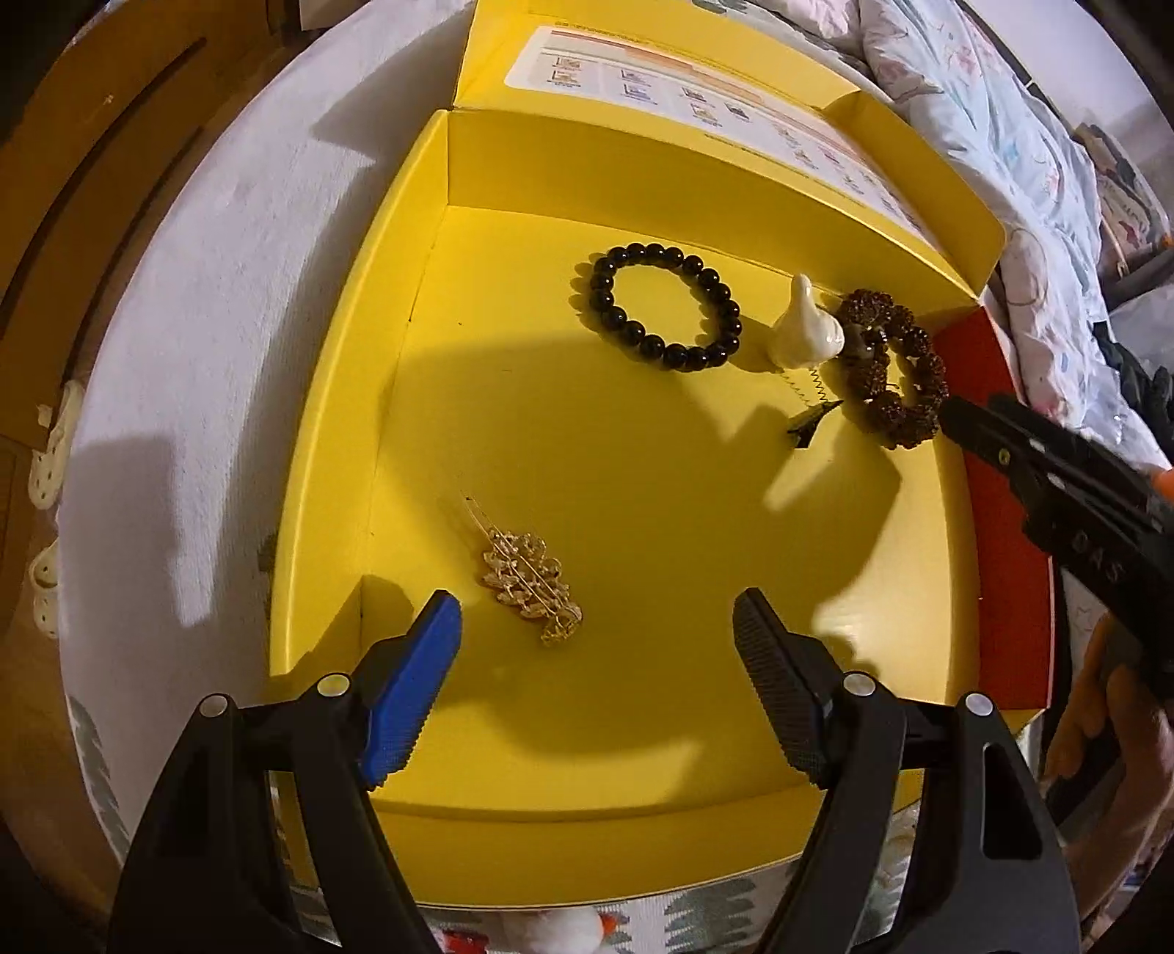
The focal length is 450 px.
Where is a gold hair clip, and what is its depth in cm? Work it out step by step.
Pixel: (519, 564)
Edges: (478, 528), (577, 626)
Span in the image = √((577 - 478)² + (626 - 528)²) = 139 px
Real span ≈ 4.4 cm
Distance = focal length × real span / span in the image = 450 × 4.4 / 139 = 14.2 cm
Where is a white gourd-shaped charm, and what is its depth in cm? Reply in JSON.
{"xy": [805, 336], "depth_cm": 16.5}
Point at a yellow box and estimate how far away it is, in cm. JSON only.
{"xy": [613, 763], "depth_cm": 13.2}
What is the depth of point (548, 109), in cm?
13.8
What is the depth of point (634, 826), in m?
0.119
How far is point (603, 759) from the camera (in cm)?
13.2
